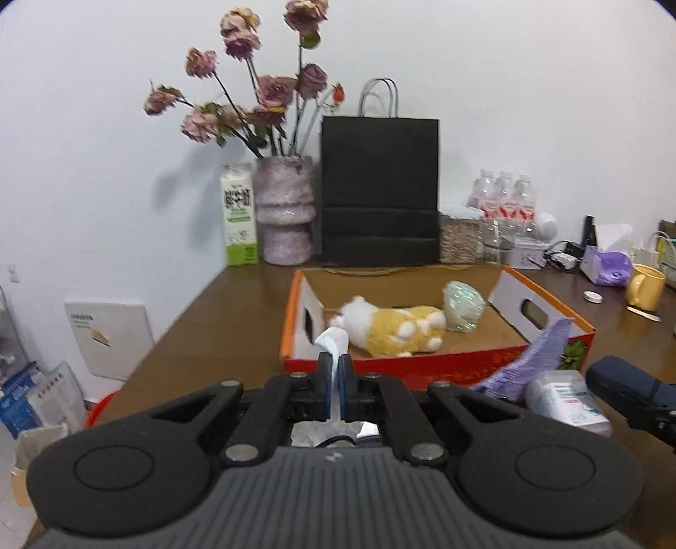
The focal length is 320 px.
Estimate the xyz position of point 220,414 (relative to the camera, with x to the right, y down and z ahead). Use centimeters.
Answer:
(-3.1, 3.5, 7.6)

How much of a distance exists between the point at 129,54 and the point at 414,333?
1.036 meters

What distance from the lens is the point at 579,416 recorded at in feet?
0.609

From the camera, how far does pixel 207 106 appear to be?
1.736ft

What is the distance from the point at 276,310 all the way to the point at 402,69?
2.093 ft

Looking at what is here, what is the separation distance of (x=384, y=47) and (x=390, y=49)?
14 mm

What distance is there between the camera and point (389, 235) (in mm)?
670

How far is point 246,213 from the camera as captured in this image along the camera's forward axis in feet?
2.220

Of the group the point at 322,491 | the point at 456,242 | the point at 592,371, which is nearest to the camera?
the point at 322,491

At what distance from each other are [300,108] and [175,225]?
476 millimetres

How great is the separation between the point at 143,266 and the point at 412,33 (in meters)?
0.992

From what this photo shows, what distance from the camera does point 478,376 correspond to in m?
0.255

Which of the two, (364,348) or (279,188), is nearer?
(364,348)

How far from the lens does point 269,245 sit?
70.0 centimetres

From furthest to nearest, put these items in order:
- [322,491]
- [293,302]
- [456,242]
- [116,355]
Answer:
1. [116,355]
2. [456,242]
3. [293,302]
4. [322,491]

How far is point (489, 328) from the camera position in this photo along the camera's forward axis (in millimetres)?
416

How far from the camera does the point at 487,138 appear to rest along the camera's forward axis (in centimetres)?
68.5

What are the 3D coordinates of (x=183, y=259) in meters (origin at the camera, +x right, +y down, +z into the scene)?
(-0.427, -0.065, 0.818)

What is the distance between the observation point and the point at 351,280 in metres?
0.460

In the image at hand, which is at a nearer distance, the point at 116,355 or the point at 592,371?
the point at 592,371

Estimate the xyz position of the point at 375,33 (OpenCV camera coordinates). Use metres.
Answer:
(0.099, -0.618, 0.596)

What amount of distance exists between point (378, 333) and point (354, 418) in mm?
238
